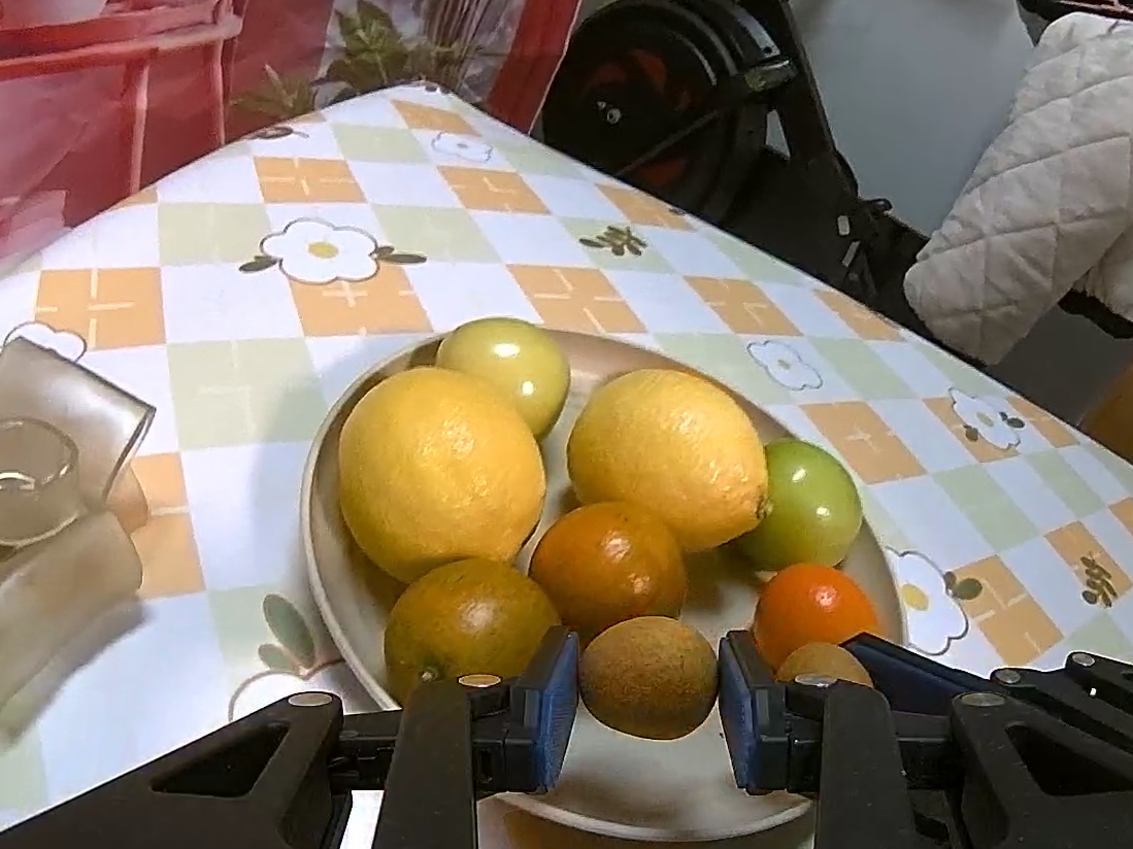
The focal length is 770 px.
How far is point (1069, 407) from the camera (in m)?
1.11
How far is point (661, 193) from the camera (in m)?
1.28
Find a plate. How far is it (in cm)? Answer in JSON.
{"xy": [619, 784], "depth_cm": 19.3}
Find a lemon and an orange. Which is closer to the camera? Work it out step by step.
Lemon: at (441, 472), depth ~ 18.4 cm
Orange: at (807, 603), depth ~ 22.8 cm
Depths: 18.4 < 22.8
Closer: lemon
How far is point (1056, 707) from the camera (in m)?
0.17
